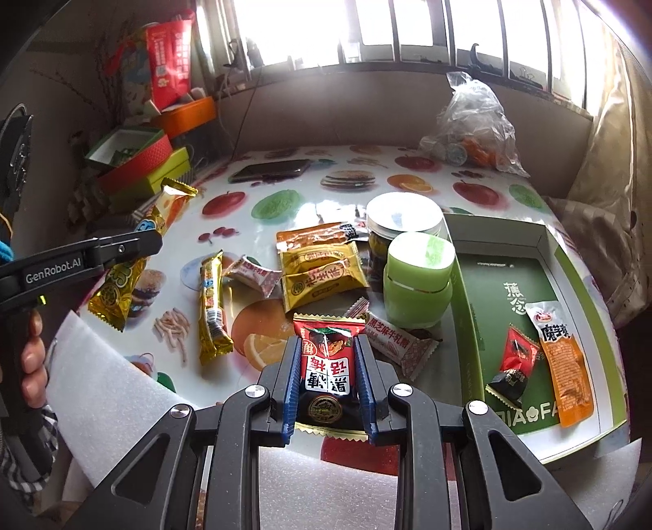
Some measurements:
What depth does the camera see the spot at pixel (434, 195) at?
Approx. 341 mm
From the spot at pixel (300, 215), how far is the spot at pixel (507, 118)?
Approx. 576 mm
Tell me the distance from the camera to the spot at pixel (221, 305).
Approx. 220 mm
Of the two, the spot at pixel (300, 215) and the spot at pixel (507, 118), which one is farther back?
The spot at pixel (507, 118)
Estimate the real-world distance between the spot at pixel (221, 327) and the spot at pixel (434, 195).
Approx. 335 mm
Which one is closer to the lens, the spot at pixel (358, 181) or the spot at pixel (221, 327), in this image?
The spot at pixel (221, 327)
